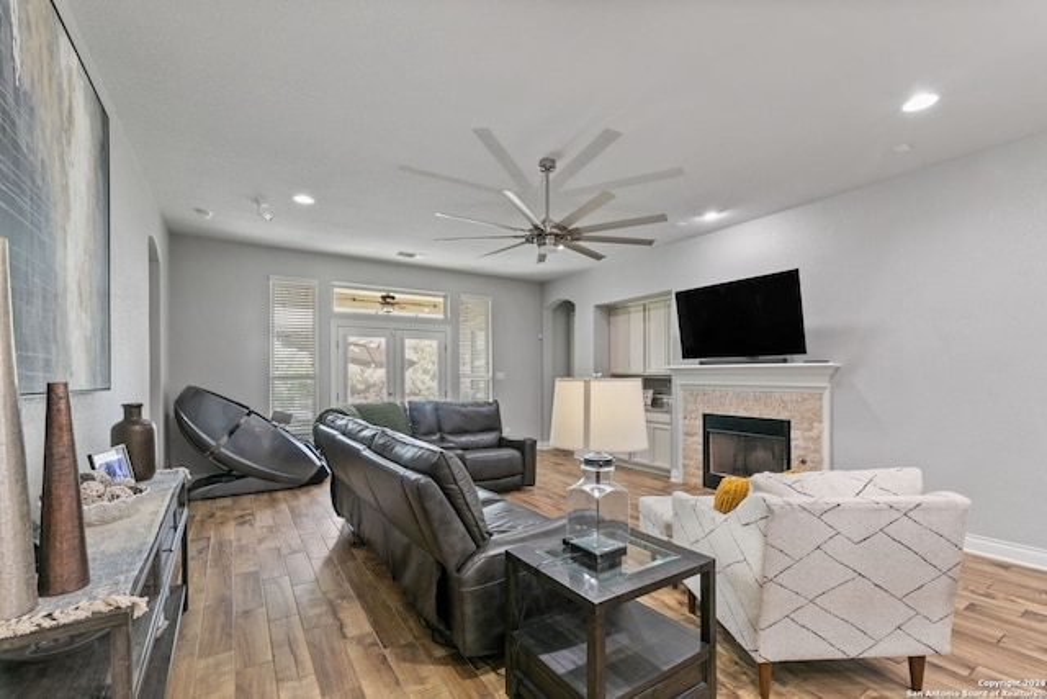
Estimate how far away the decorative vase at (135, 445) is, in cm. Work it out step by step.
Edges: (134, 402), (137, 482)
Actual size ~ 36.8 cm
Size in the image = sqrt((137 - 134)**2 + (482 - 402)**2) = 80 px
Focal length ~ 480 px
Depth = focal length * actual size / size in the image = 480 * 36.8 / 80 = 220.8 cm
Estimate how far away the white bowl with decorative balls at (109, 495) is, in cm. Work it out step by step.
Edges: (80, 490), (146, 490)
Actual size ~ 22.4 cm
Size in the image = 146 - 80 = 66 px
Depth = focal length * actual size / size in the image = 480 * 22.4 / 66 = 162.9 cm
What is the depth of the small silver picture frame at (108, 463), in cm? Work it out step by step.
Edges: (119, 444), (133, 483)
Actual size ~ 17.0 cm
Size in the image = sqrt((133 - 119)**2 + (483 - 444)**2) = 41 px
Depth = focal length * actual size / size in the image = 480 * 17.0 / 41 = 199.0 cm
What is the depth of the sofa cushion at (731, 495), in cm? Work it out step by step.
Edges: (726, 476), (726, 514)
Actual size ~ 17.3 cm
Size in the image = 514 - 476 = 38 px
Depth = focal length * actual size / size in the image = 480 * 17.3 / 38 = 218.5 cm
